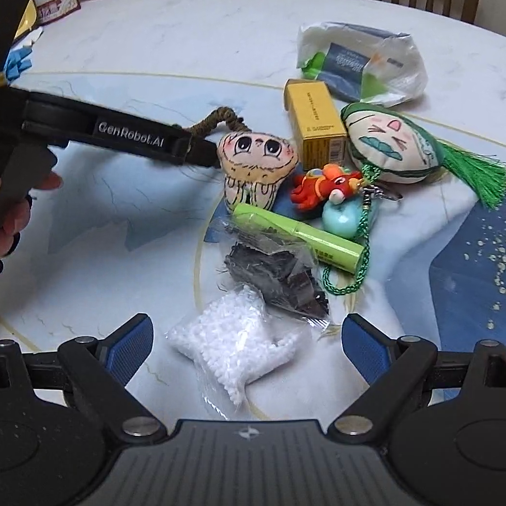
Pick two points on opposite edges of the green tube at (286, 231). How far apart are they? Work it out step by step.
Real size ≈ 7.9 cm
Edge pixels: (233, 210), (358, 259)
Size in pixels = √((358 − 233)² + (259 − 210)²) = 134 px
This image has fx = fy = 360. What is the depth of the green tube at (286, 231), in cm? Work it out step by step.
Distance = focal length × real size / size in pixels = 360 × 7.9 / 134 = 21.2 cm
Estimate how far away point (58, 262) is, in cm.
23.4
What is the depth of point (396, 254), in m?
0.209
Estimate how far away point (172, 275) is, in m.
0.218
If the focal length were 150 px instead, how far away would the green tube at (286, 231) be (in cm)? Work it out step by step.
Distance = focal length × real size / size in pixels = 150 × 7.9 / 134 = 8.8 cm
